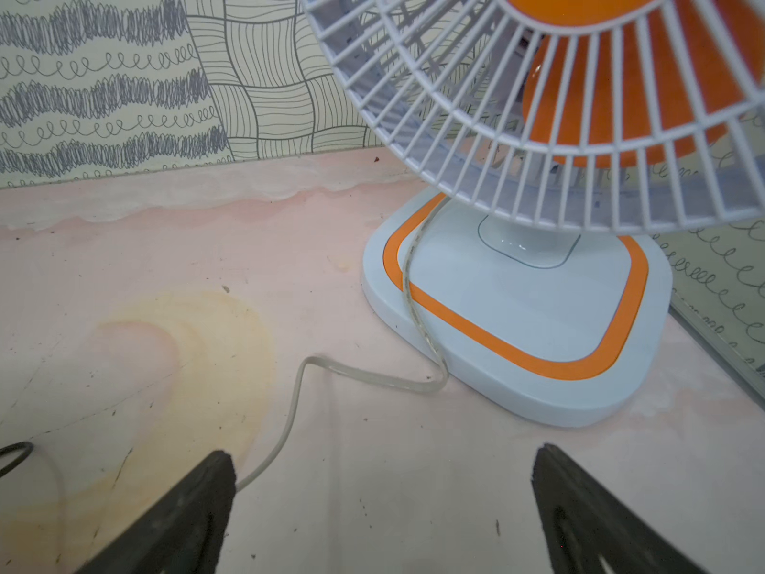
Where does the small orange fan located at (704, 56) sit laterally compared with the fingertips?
Right by 3.3 in.
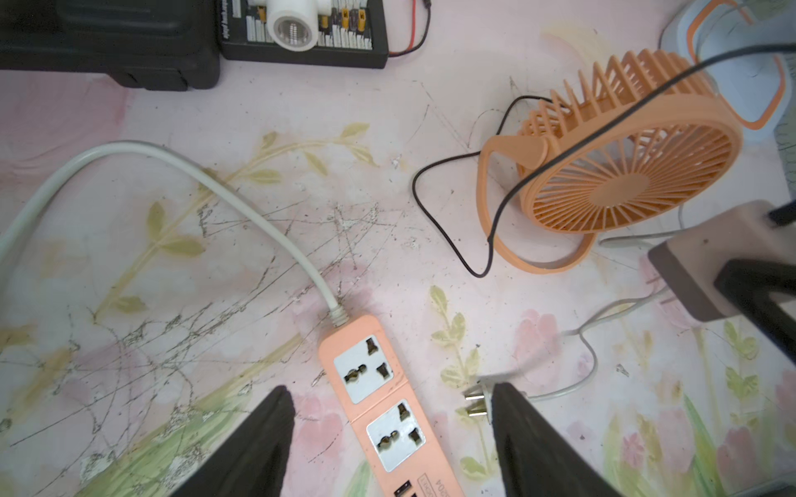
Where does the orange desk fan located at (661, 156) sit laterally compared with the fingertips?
Right by 7.0 in.
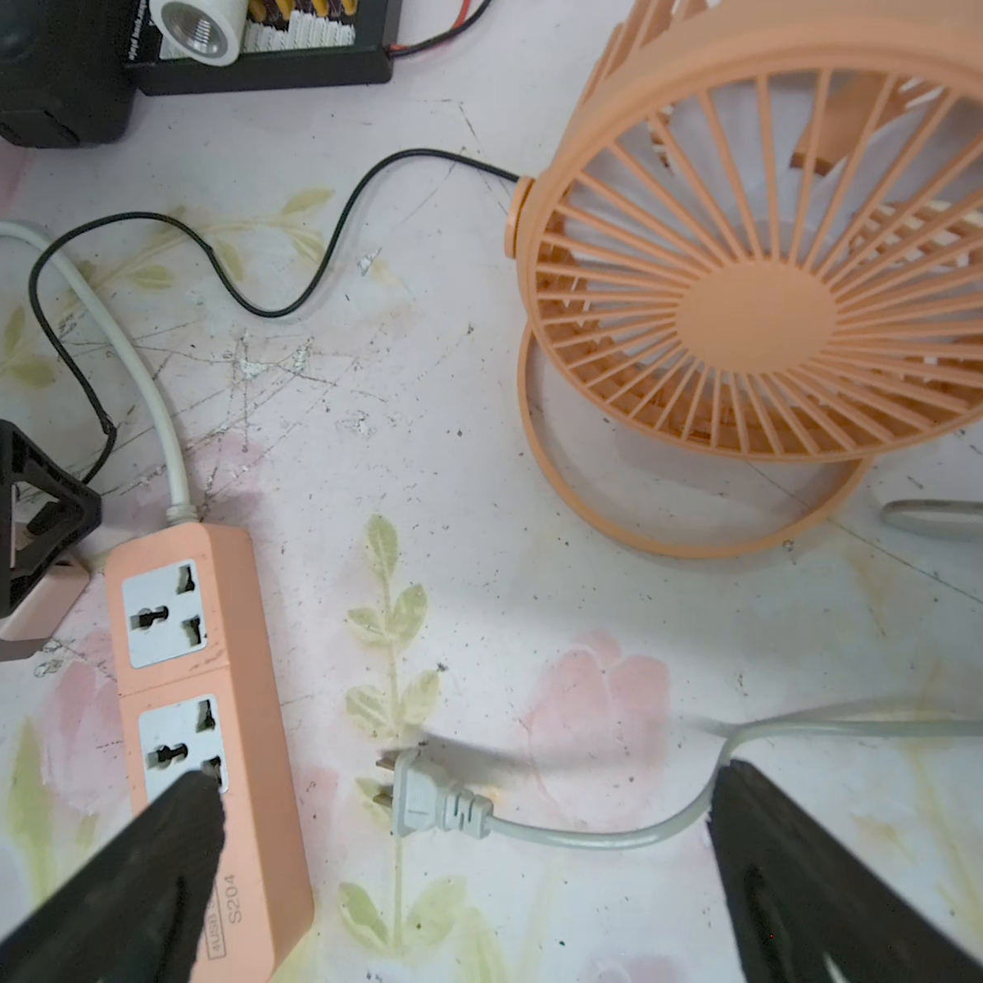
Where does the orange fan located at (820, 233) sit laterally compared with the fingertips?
Right by 3.0 in.
